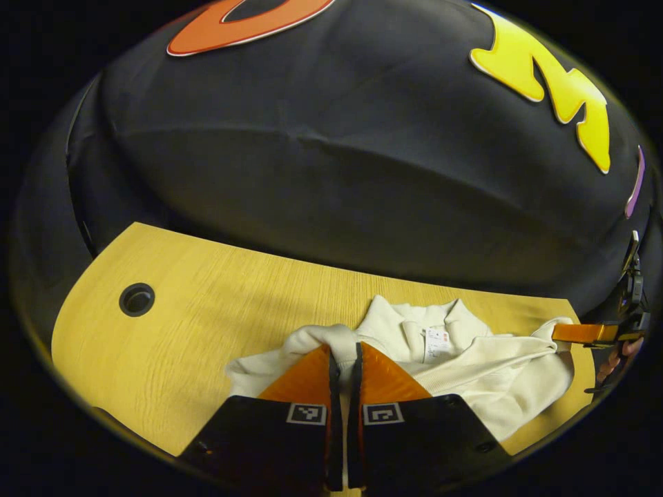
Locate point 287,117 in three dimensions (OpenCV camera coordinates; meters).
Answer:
(-0.050, -0.160, 0.195)

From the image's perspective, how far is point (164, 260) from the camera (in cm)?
21.5

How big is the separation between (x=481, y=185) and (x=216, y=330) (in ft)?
1.156

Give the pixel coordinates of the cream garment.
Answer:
(496, 369)

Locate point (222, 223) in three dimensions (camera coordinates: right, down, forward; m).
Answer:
(-0.152, -0.040, 0.280)

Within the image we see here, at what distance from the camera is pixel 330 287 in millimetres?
244

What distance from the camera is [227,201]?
26.2 centimetres

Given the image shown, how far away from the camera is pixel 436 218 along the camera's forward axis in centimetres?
26.6

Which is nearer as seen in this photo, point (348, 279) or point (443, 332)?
point (443, 332)

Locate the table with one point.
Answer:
(137, 299)

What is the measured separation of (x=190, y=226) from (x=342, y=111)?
0.270m

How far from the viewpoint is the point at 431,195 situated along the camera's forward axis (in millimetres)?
246

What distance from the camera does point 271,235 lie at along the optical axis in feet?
0.957

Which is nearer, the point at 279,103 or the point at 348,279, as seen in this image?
the point at 279,103

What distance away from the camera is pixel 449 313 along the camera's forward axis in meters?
0.227

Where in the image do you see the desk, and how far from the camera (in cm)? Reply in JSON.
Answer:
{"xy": [199, 324], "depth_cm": 16.6}

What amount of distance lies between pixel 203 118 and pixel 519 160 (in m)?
0.411

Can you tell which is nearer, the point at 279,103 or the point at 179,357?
the point at 179,357

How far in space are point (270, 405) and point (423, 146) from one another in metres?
0.279

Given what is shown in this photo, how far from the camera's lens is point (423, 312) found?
22.7 cm
